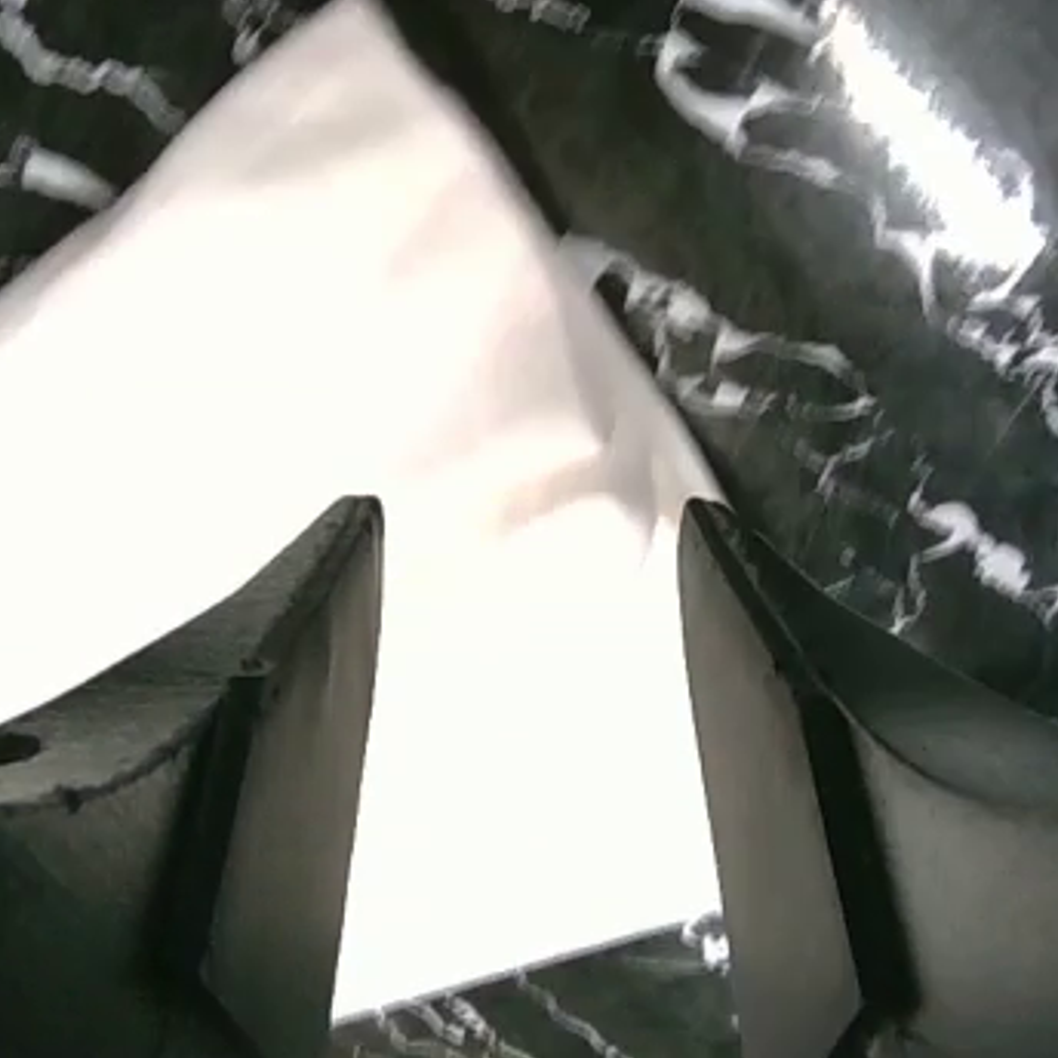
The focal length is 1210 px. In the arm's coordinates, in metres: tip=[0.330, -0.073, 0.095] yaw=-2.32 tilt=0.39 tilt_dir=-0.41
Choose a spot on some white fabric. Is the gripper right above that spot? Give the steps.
White fabric: at (327, 309)
Going straight down, the gripper lands at: (593, 254)
Error right in the picture ≈ -0.052 m
Error up in the picture ≈ -0.013 m
Picture right, in the arm's axes = (cos(yaw), sin(yaw)) = (cos(-2.32), sin(-2.32)) = (-0.681, -0.732)
Picture up, in the arm's axes = (-sin(yaw), cos(yaw)) = (0.732, -0.681)
Move = error right × picture right + error up × picture up = -0.052 × (-0.681, -0.732) + (-0.013) × (0.732, -0.681) = (0.026, 0.047) m
Goal = tip + move = (0.330, -0.073) + (0.026, 0.047) = (0.356, -0.026) m
Length of the move = √(0.026² + 0.047²) = 0.054 m
Lined up (within 0.02 m)? 0.054 ≥ 0.02, so no
